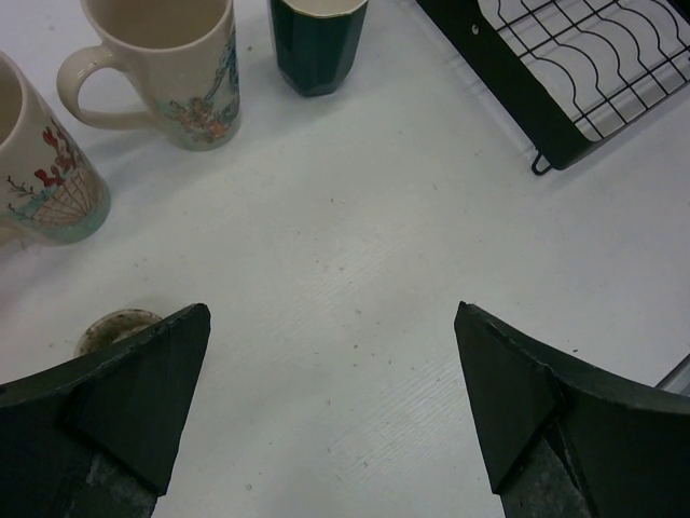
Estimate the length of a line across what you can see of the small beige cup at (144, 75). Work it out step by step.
Real size ≈ 11.6 cm
Edges: (58, 75), (237, 75)
Size in the image = 237 − 58 = 179 px
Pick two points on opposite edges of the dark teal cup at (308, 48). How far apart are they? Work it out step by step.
Real size ≈ 6.9 cm
Edges: (275, 48), (356, 48)
Size in the image = 356 − 275 = 81 px
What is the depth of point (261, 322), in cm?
35.1
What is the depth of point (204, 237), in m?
0.363
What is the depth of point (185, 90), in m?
0.292
